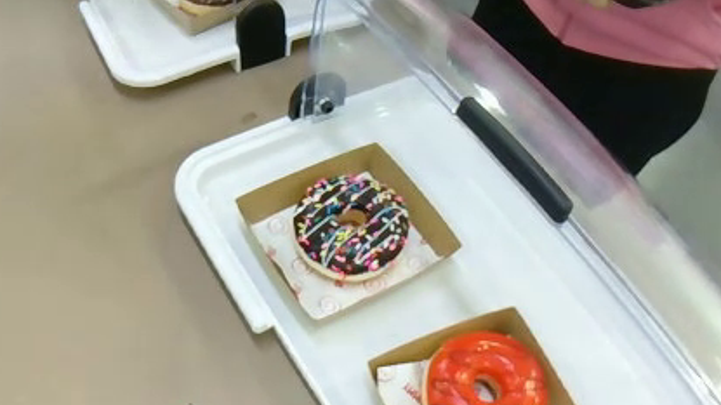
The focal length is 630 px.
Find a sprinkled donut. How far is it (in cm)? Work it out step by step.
Position in the image: (350, 216)
Edge pixels: (294, 227), (409, 227)
Size in pixels = 409 - 294 = 115 px
True size ≈ 9.1 cm
Depth = focal length · true size / size in pixels = 630 · 9.1 / 115 = 49.9 cm
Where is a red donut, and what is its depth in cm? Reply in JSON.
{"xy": [476, 364], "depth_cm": 44.8}
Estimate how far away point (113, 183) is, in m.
0.539
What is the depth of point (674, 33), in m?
0.591
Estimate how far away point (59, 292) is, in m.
0.476
